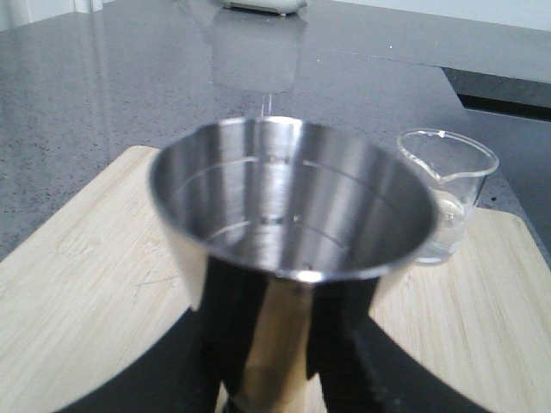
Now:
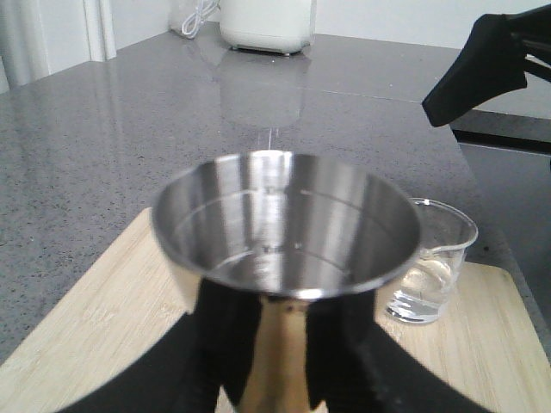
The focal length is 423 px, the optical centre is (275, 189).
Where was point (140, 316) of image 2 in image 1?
[124, 249]
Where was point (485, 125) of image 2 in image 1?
[486, 88]
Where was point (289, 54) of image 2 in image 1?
[285, 14]
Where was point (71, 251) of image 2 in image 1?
[49, 189]
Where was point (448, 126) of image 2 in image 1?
[450, 86]
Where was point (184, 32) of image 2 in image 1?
out of view
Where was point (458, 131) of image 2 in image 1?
[461, 95]
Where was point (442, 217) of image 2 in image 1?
[457, 147]
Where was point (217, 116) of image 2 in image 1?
[209, 68]
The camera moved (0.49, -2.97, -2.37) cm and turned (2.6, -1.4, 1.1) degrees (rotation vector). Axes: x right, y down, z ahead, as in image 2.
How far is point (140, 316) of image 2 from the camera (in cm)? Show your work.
Match in image 1: (124, 249)
Lens distortion: small
Corrected for the turn = (124, 249) rotated by (-2.6, 1.4, -1.1) degrees = (136, 271)
Parallax in y = 271 - 316 = -45 px
Pixels from centre = 271 - 189 = 82 px
Depth = (focal length · move down - pixels from centre · move ahead) / parallax = (423 · (-2.97) - 82 · (-2.37)) / (-45) = (-1256.31 - (-194.34)) / (-45) = -1061.97 / (-45) = 23.6 cm
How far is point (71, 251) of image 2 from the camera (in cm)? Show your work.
Match in image 1: (49, 189)
Lens distortion: small
Corrected for the turn = (49, 189) rotated by (-2.6, 1.4, -1.1) degrees = (62, 212)
Parallax in y = 212 - 251 = -39 px
Pixels from centre = 212 - 189 = 23 px
Depth = (focal length · move down - pixels from centre · move ahead) / parallax = (423 · (-2.97) - 23 · (-2.37)) / (-39) = (-1256.31 - (-54.51)) / (-39) = -1201.8 / (-39) = 30.8 cm
